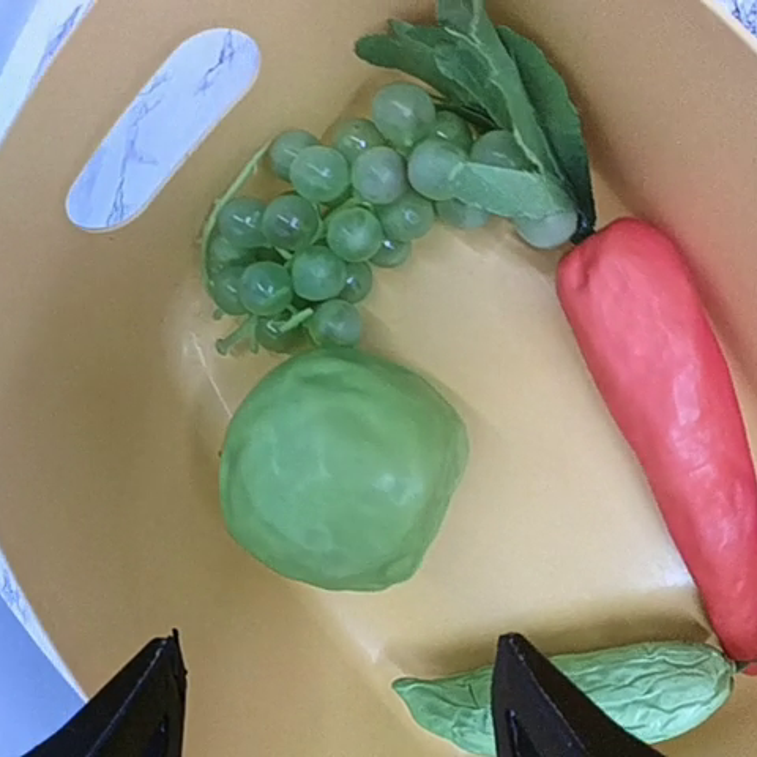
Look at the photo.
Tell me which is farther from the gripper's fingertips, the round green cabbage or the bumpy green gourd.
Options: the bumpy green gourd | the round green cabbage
the bumpy green gourd
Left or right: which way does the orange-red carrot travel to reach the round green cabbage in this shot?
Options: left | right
left
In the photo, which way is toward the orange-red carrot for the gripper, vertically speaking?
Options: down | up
up
